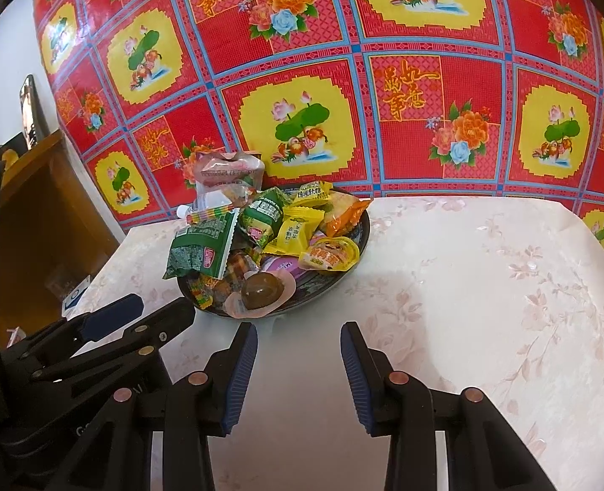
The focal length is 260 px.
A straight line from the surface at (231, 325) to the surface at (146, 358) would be 102 millimeters long.
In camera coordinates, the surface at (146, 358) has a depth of 78 millimeters.
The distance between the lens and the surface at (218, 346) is 166 millimeters.
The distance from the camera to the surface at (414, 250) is 191 millimeters.
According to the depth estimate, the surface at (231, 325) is 179 millimeters from the camera.
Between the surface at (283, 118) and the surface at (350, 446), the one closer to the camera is the surface at (350, 446).
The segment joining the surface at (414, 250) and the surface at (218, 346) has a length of 165 millimeters.
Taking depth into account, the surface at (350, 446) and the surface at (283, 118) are 267 millimeters apart.
